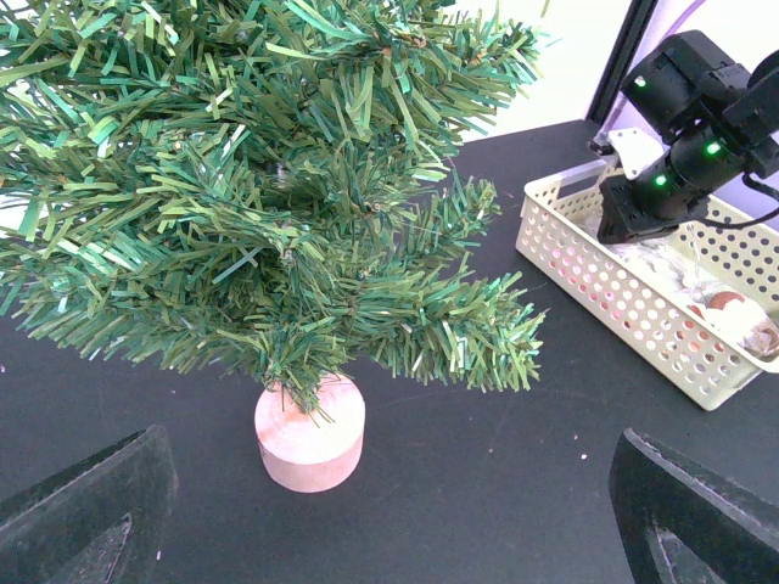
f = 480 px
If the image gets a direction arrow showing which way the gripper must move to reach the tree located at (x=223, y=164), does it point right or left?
left
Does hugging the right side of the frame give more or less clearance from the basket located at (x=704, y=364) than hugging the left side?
less
